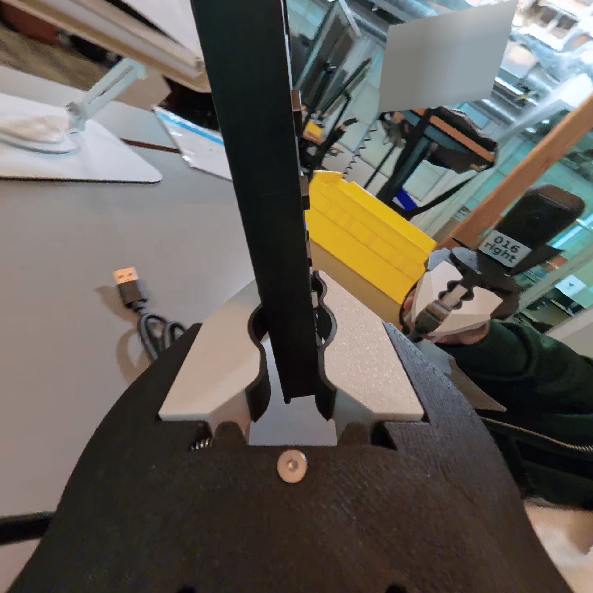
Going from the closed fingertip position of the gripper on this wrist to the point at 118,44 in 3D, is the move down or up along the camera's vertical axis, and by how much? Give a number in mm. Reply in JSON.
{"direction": "up", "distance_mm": 191}

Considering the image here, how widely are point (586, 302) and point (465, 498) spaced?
6.109m

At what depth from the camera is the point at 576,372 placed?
1.038 ft

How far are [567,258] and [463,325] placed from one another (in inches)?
243.29

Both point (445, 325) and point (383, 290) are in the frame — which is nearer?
point (445, 325)

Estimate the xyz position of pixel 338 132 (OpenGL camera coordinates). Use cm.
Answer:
(58.2, 227.3, -345.8)

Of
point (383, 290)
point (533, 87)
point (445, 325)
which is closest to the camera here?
point (445, 325)

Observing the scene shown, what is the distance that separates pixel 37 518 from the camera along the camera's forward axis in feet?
0.317

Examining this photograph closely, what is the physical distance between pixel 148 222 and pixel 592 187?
23.916 ft

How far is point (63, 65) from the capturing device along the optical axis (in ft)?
8.409

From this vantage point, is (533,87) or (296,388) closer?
(296,388)

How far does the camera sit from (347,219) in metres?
0.423

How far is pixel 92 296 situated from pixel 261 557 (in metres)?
0.195

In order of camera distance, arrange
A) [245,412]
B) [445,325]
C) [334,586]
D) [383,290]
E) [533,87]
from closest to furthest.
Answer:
1. [334,586]
2. [245,412]
3. [445,325]
4. [383,290]
5. [533,87]

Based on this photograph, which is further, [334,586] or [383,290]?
[383,290]

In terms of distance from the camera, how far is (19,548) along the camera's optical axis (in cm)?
9.0

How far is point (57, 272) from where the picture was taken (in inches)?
6.77

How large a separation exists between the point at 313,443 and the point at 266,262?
0.493 ft

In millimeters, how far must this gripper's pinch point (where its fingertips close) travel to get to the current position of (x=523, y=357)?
356

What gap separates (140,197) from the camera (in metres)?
0.287

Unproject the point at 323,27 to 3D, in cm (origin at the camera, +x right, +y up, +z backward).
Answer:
(9.9, 99.1, -91.8)

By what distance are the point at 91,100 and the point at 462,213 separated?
5.521 metres

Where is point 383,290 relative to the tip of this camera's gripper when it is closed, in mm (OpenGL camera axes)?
(161, -3, -307)

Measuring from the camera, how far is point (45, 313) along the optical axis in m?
0.149

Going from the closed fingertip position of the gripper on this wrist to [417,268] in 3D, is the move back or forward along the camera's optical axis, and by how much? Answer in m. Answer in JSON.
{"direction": "forward", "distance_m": 0.262}

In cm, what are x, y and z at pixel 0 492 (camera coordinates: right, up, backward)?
(-11.5, -7.6, -9.7)

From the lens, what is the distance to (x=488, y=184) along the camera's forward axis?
4472 millimetres
